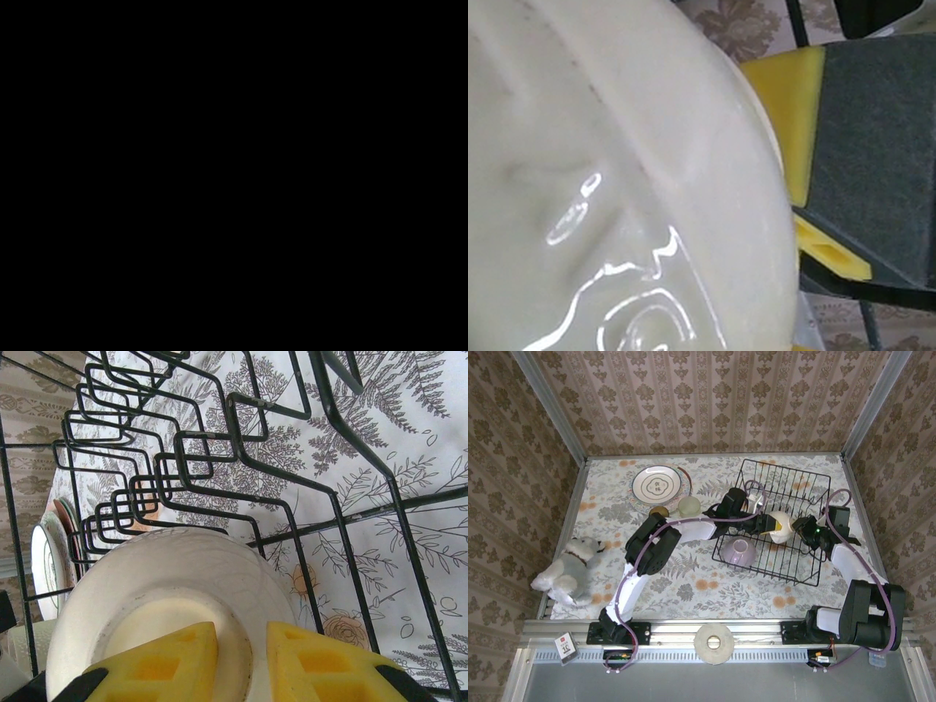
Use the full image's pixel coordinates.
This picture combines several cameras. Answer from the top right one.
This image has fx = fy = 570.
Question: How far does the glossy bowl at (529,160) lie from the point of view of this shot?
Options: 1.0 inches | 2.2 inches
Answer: 2.2 inches

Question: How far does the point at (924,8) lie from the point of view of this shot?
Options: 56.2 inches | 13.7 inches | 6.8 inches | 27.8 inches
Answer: 6.8 inches

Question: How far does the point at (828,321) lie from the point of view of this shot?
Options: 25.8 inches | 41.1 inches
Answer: 25.8 inches

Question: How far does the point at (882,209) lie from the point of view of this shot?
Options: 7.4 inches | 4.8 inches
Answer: 4.8 inches

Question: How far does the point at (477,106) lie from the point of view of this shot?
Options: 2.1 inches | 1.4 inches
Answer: 2.1 inches

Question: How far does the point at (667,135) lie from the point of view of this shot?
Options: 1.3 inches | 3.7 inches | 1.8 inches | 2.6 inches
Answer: 2.6 inches

